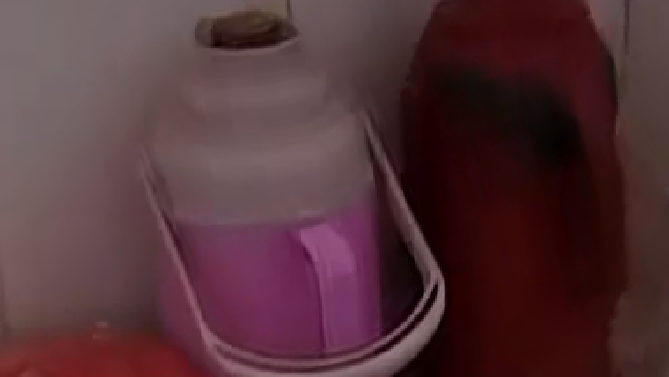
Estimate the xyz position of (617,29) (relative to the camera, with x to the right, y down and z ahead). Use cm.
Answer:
(26.1, -14.7, 112.5)

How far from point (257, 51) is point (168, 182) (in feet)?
0.33

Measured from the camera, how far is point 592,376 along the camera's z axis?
998 mm

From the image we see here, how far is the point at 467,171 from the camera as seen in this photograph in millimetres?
869

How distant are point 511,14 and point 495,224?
159 millimetres

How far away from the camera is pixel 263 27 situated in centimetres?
81.7

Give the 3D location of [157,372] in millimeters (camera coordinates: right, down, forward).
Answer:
(-112, 117, 780)

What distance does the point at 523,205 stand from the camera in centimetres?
91.2

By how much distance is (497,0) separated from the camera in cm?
84.8

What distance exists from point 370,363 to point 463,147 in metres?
0.18

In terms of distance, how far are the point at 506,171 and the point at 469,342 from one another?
145 mm

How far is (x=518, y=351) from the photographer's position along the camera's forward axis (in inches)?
38.06

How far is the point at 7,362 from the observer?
31.38 inches

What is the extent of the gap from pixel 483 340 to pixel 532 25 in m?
0.25

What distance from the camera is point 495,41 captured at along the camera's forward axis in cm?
84.1

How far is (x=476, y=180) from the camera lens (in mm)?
879

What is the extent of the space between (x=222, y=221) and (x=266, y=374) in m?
0.11

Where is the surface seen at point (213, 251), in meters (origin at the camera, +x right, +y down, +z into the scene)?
(-0.082, 0.042, 0.834)
